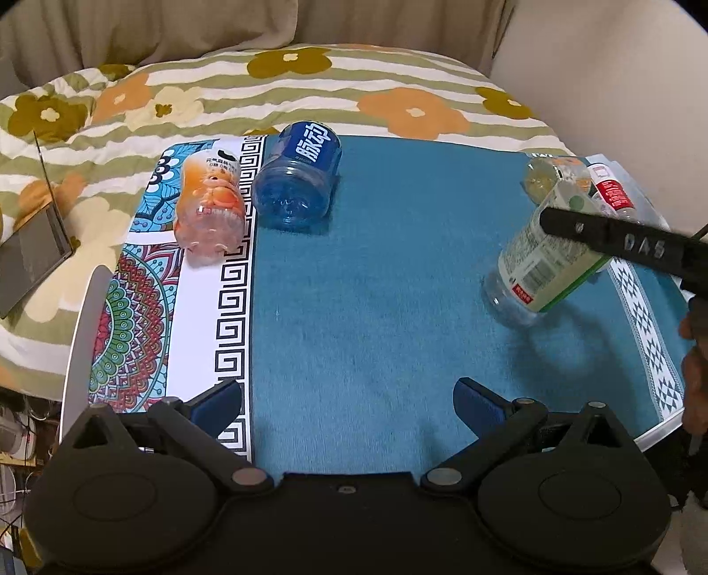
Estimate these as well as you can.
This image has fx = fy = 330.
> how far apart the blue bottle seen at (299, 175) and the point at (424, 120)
about 63.8 centimetres
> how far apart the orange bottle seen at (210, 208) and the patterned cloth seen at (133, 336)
about 11.3 centimetres
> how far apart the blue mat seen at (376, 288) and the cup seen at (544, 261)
about 12.8 centimetres
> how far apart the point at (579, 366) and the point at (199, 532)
about 30.5 centimetres
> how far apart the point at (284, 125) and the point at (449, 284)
about 59.2 centimetres
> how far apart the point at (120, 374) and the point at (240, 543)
about 21.1 centimetres
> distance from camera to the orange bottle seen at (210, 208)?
about 21.2 centimetres
